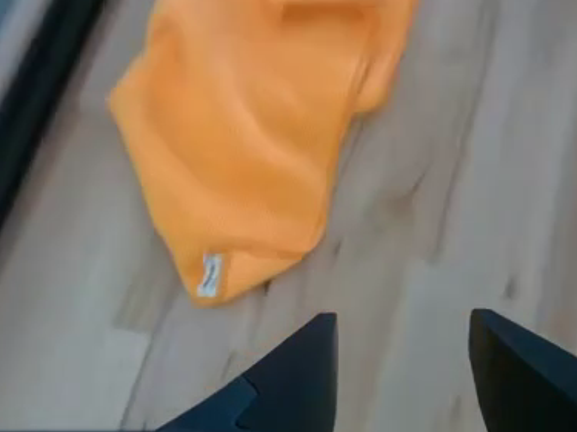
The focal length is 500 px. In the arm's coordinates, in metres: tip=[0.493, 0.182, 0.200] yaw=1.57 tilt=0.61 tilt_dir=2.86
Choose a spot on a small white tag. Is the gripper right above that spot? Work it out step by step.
Small white tag: at (208, 285)
Spot straight below the gripper: (312, 353)
Gap right in the image ≈ -0.060 m
Gap up in the image ≈ 0.037 m
Image right, in the arm's axes = (cos(yaw), sin(yaw)) = (cos(1.57), sin(1.57)) = (0.001, 1.000)
Image up, in the arm's axes = (-sin(yaw), cos(yaw)) = (-1.000, 0.001)
Move = gap right * image right + gap up * image up = -0.060 * (0.001, 1.000) + 0.037 * (-1.000, 0.001) = (-0.037, -0.060) m
Target = tip + move = (0.493, 0.182) + (-0.037, -0.060) = (0.456, 0.122) m
Length of the move = sqrt((-0.037)^2 + (-0.060)^2) = 0.070 m
Lined up (within 0.02 m)? 0.070 >= 0.02, so no
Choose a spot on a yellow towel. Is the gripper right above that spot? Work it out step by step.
Yellow towel: at (266, 59)
Spot straight below the gripper: (312, 353)
Gap right in the image ≈ -0.034 m
Gap up in the image ≈ 0.176 m
Image right, in the arm's axes = (cos(yaw), sin(yaw)) = (cos(1.57), sin(1.57)) = (0.001, 1.000)
Image up, in the arm's axes = (-sin(yaw), cos(yaw)) = (-1.000, 0.001)
Move = gap right * image right + gap up * image up = -0.034 * (0.001, 1.000) + 0.176 * (-1.000, 0.001) = (-0.176, -0.034) m
Target = tip + move = (0.493, 0.182) + (-0.176, -0.034) = (0.317, 0.148) m
Length of the move = sqrt((-0.176)^2 + (-0.034)^2) = 0.179 m
Lined up (within 0.02 m)? 0.179 >= 0.02, so no
